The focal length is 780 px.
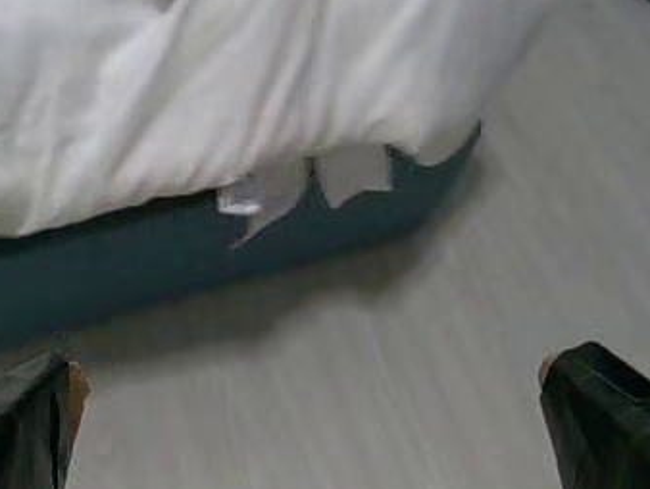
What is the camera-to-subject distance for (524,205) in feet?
3.339

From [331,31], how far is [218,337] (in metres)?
0.408

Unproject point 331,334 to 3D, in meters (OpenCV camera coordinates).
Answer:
(0.006, 0.101, 0.883)

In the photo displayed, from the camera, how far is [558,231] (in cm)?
99.9

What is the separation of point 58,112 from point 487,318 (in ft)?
1.887

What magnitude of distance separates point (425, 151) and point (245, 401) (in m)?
0.342

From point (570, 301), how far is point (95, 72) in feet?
2.104

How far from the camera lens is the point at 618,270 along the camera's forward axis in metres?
0.977

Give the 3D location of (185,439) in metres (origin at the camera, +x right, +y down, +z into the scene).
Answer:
(-0.145, 0.204, 0.795)

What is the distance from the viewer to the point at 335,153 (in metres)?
0.648

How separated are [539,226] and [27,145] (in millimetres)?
681

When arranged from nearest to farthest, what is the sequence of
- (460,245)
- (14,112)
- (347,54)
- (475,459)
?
(14,112)
(347,54)
(475,459)
(460,245)

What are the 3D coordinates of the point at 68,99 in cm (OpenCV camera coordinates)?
(-16.9, -9.6, 50.6)

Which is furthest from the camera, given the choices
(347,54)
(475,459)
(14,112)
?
(475,459)

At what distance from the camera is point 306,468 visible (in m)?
0.792

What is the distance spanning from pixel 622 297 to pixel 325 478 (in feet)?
1.377

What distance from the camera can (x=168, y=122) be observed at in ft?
1.741

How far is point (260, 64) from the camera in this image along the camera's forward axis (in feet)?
1.790

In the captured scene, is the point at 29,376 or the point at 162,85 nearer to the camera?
the point at 29,376

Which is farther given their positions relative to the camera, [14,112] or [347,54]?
[347,54]

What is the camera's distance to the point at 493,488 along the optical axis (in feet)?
2.629

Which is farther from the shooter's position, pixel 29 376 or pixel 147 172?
pixel 147 172

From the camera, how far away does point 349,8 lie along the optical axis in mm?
574
